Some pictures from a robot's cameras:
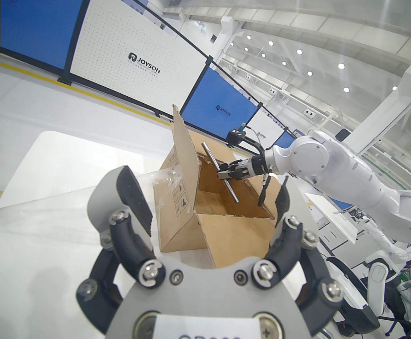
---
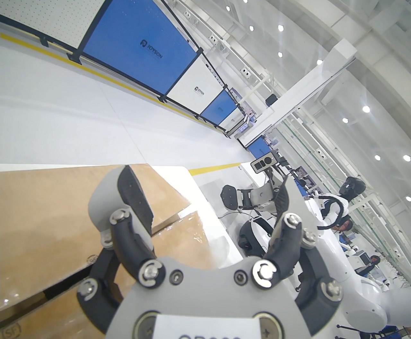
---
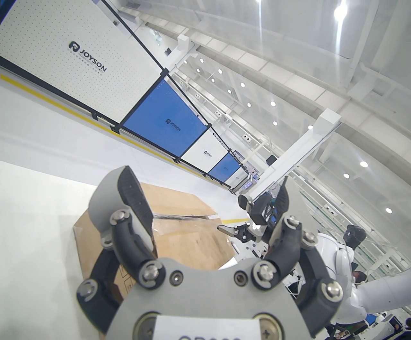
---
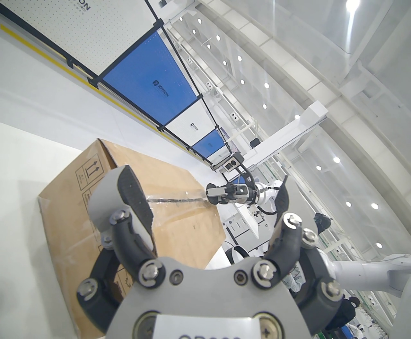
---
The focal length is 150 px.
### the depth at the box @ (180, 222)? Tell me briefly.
Roughly 26 cm.

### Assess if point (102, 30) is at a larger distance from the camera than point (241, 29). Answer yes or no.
No

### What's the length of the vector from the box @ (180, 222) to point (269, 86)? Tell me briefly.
~689 cm

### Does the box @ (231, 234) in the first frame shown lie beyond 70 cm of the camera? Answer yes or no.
No

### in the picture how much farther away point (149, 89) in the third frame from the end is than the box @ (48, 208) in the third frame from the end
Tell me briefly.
233 cm more distance.

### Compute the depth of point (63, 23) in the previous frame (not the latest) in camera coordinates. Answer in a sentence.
The camera is 123 cm from point (63, 23) in the previous frame (not the latest).

